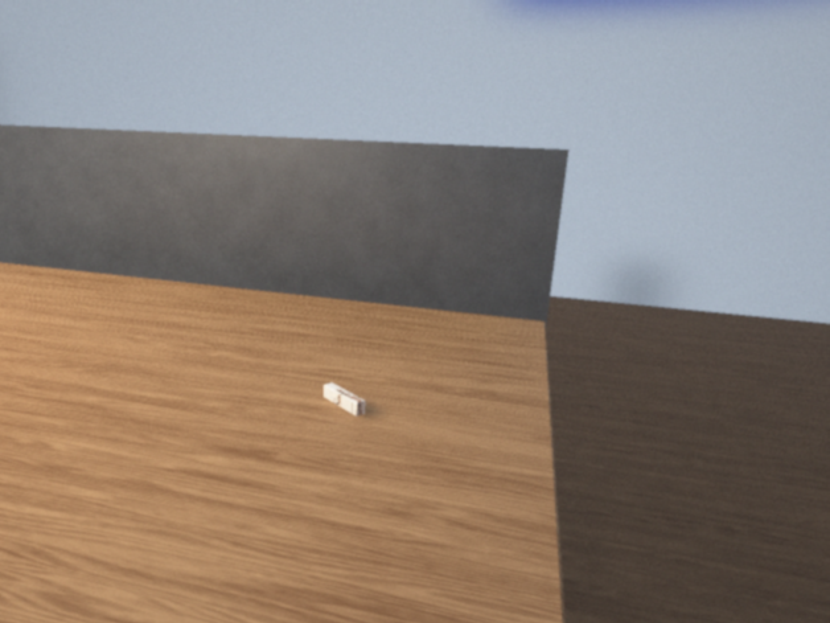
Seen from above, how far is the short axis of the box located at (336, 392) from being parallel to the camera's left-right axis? 44 degrees
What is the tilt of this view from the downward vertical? 75 degrees
